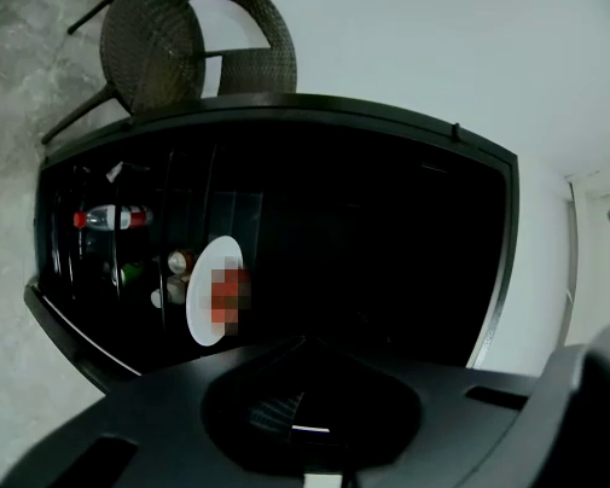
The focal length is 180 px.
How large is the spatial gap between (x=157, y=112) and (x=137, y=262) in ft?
1.531

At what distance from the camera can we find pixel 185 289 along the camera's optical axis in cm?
37.7

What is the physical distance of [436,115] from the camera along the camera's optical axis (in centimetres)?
60.1

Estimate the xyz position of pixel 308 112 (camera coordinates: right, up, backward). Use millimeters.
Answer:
(4, 123, -150)

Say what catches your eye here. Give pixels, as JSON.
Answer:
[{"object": "open fridge", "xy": [398, 220]}]

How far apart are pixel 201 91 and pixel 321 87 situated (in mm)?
454

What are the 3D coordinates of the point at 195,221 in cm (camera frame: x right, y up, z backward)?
(-29.5, 6.2, -44.5)

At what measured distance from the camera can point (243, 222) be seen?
435 mm

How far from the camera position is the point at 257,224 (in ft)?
1.425

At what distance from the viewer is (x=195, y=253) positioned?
0.414 meters

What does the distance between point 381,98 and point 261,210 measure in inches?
26.91

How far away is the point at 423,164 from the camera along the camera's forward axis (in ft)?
0.604

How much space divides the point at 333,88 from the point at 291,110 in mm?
685

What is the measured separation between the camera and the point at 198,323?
184 millimetres

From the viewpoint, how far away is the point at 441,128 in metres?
0.143
